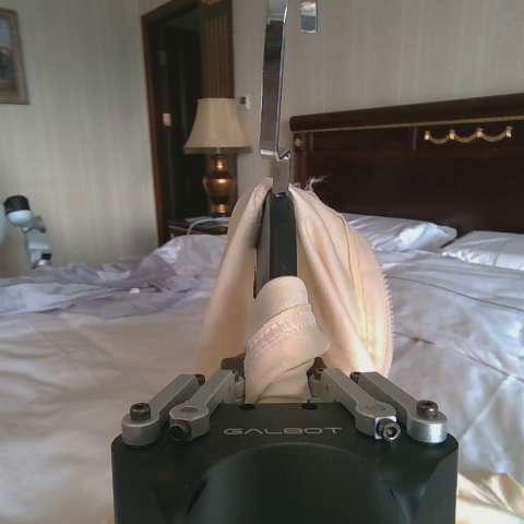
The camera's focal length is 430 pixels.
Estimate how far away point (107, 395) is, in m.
0.73
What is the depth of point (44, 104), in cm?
318.8
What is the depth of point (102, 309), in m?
1.12
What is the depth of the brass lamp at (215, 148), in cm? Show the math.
Physical span: about 57.8 cm
Edge pixels: (205, 190), (228, 98)
Span in pixels = sqrt((228 - 205)^2 + (190 - 98)^2) = 95 px
Depth = focal length * physical span / span in pixels = 430 * 57.8 / 95 = 261.6 cm
